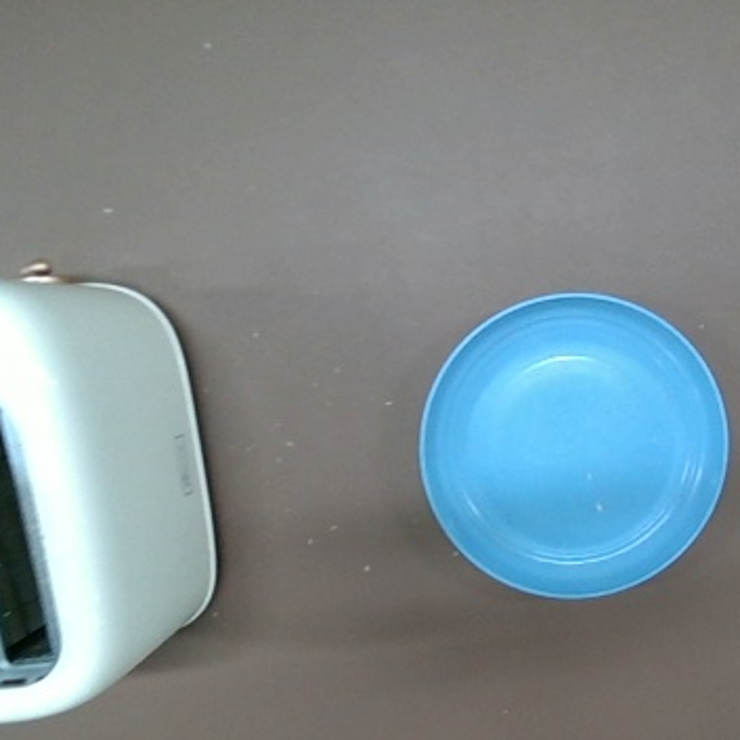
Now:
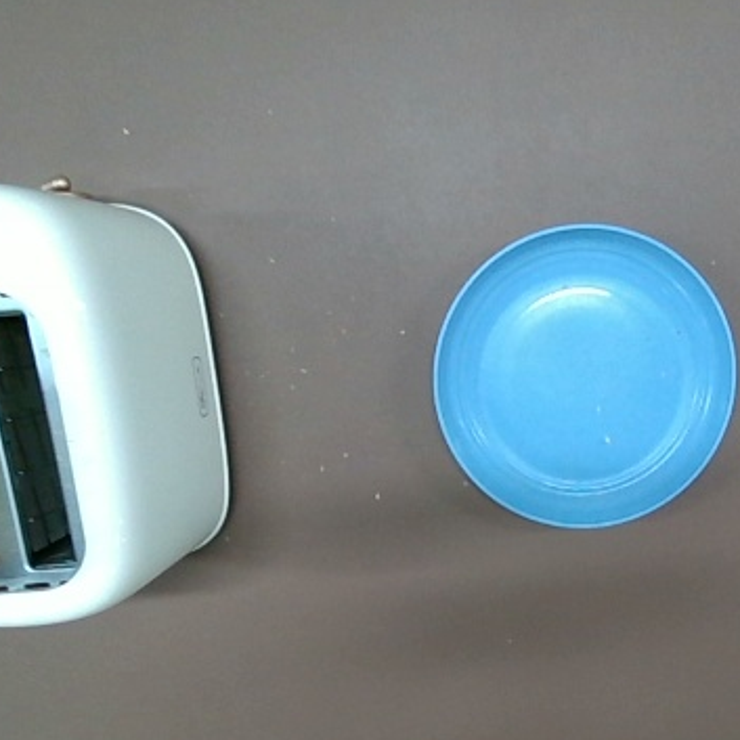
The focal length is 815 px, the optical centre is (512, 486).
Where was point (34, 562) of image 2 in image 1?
[11, 656]
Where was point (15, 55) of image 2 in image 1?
out of view
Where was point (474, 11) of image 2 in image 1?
[454, 84]
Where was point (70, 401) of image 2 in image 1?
[44, 495]
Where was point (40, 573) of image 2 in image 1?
[17, 669]
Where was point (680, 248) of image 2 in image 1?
[667, 312]
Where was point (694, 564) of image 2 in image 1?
[692, 631]
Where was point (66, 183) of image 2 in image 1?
[46, 266]
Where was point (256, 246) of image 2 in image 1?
[240, 320]
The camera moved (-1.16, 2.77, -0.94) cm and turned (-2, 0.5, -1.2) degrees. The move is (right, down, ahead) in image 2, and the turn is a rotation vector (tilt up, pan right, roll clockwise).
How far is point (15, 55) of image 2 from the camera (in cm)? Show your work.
Same point in image 1: out of view, so can't triangulate
Depth ≈ 50.5 cm
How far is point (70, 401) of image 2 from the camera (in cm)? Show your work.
Same point in image 1: (44, 495)
Lens distortion: small
Without the rotation = (44, 495) rotated by (2, -0.5, 1.2) degrees = (35, 457)
Shift in y = 457 − 401 = 56 px
Pixels from centre = 457 − 486 = -29 px
Depth = (focal length × move down − pixels from centre × move ahead) ÷ shift = (815 × 2.77 − (-29) × (-0.94)) ÷ 56 = (2257.55 − 27.26) ÷ 56 = 2230.29 ÷ 56 = 39.8 cm
